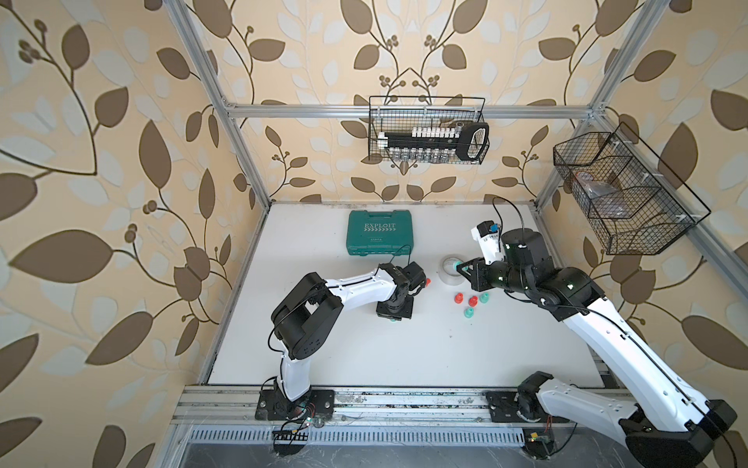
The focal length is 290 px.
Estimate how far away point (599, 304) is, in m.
0.45
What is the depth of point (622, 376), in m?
0.43
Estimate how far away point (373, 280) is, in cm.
60.5
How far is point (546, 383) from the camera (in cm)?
65.2
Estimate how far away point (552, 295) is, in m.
0.47
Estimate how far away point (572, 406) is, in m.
0.56
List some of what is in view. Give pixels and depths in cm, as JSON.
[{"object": "aluminium base rail", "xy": [497, 414], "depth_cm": 74.5}]
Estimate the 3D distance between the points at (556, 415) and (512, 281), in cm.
32.0
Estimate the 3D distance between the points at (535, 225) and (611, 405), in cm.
75.3
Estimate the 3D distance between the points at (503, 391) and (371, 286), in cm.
51.9
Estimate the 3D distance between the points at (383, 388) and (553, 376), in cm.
42.6
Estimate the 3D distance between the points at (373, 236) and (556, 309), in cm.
68.3
